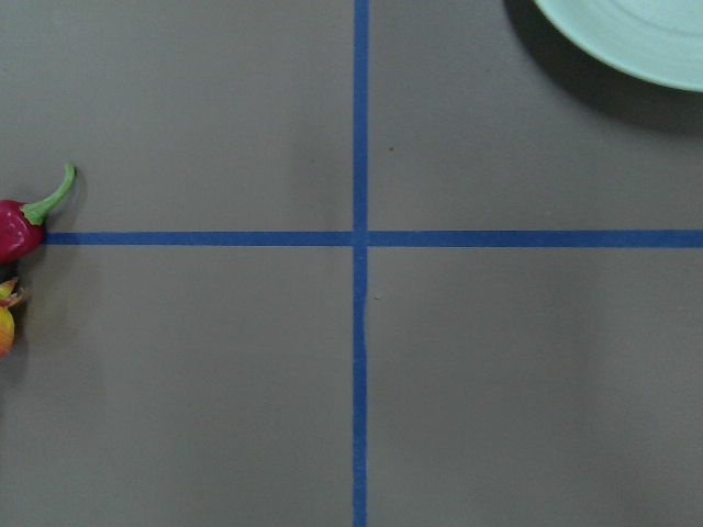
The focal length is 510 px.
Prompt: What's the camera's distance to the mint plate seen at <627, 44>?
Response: Depth: 27.8 cm.

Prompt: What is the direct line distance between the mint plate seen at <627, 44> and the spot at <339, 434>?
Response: 29.2 cm

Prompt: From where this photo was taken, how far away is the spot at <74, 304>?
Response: I'd estimate 40.3 cm.

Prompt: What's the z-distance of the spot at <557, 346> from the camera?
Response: Its depth is about 30.3 cm.

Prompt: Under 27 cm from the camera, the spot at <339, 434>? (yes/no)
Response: No.

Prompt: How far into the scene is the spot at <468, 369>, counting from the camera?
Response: About 31.8 cm.

